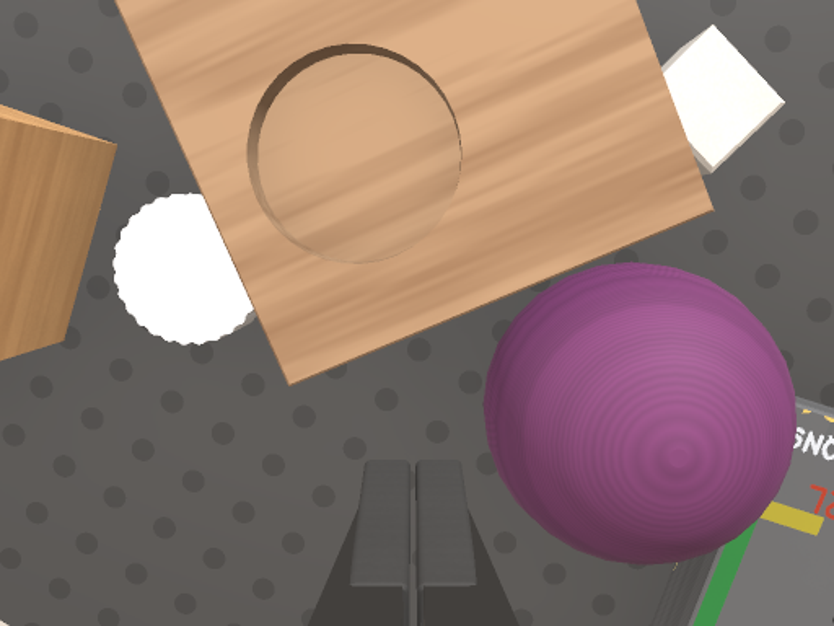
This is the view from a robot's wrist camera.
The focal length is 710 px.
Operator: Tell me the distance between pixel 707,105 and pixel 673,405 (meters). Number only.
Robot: 0.07
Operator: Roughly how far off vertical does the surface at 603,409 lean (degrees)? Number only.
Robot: 66
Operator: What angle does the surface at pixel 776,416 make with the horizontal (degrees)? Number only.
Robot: 40
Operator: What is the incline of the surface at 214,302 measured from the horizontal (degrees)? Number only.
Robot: 0
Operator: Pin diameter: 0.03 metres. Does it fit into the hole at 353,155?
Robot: yep
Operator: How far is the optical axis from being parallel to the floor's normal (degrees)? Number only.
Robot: 8
